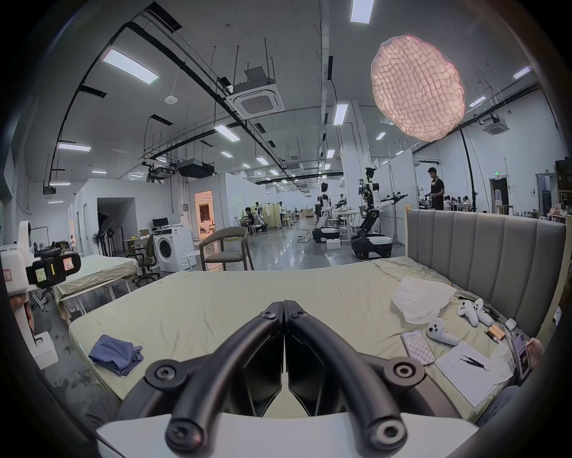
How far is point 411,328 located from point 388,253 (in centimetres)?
242.6

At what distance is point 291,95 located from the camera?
497.2 cm

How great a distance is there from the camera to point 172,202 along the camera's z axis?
7.07m

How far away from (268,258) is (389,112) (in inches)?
128.39

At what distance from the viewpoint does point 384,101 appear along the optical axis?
3.310ft

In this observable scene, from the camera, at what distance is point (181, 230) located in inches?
113.57

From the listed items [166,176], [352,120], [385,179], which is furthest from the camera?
[166,176]

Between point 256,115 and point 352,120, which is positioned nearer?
point 256,115

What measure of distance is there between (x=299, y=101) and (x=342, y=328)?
719.8cm

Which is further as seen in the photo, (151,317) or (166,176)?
(166,176)

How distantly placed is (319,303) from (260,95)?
144.31 inches

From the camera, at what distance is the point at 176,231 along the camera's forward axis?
273.7 cm

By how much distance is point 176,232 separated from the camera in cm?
273.6

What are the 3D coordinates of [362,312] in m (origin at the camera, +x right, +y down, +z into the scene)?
(0.302, 0.329, 0.579)

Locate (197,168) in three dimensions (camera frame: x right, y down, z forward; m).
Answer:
(-3.930, -2.698, 6.561)

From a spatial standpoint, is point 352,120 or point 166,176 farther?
point 166,176

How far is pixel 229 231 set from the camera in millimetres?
2290

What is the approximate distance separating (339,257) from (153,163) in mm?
8318

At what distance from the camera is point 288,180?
801.0 cm

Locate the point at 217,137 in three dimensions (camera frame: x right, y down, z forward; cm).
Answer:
(-317.3, -426.4, 673.0)

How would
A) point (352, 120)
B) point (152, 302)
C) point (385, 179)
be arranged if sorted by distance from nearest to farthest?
point (152, 302), point (385, 179), point (352, 120)

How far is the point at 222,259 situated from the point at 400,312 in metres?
1.80

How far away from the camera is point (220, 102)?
117.82 inches
